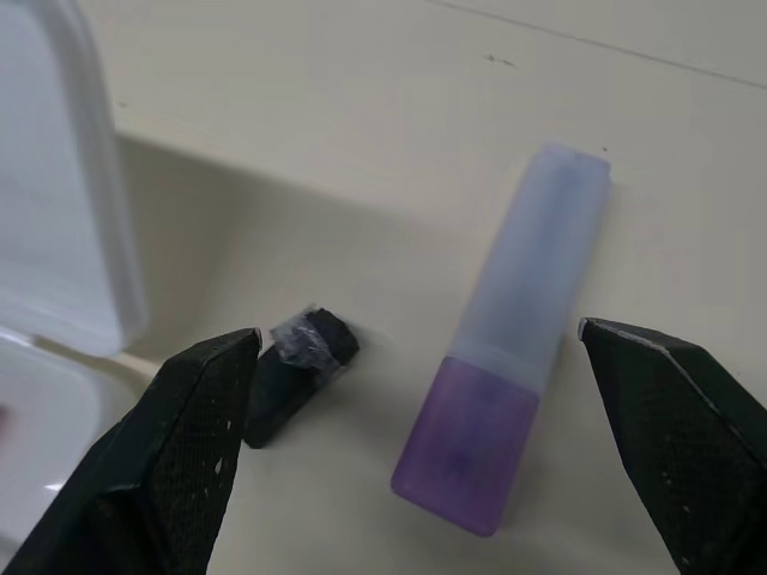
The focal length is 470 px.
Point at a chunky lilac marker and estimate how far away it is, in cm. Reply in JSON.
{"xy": [459, 461], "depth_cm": 11.1}
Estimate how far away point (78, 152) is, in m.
0.09
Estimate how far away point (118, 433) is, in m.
0.06
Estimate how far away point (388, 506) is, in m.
0.11
